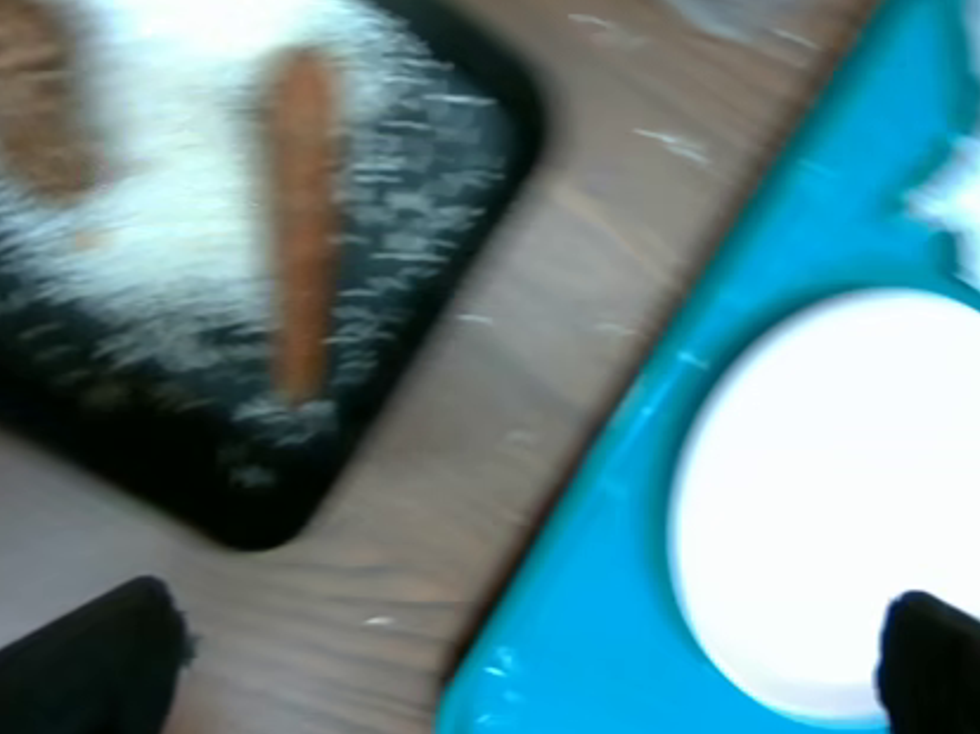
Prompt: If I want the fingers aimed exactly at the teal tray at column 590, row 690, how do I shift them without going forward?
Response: Go 2.5cm right and 20.3cm down.

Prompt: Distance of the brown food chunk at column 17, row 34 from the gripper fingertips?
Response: It's 23.6cm.

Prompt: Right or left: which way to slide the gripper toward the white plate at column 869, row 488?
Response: The answer is right.

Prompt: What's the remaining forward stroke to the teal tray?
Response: 15.9cm in the pointing direction.

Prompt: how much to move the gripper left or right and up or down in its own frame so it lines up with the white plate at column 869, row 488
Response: It's 14.9cm right and 13.3cm down.

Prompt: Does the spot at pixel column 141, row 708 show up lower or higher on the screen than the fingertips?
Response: In the photo, the spot at pixel column 141, row 708 appears lower than the fingertips.

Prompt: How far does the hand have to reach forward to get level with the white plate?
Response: 20.7cm more.

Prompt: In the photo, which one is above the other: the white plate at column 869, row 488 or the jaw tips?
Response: The white plate at column 869, row 488 appears above the jaw tips in the photo.

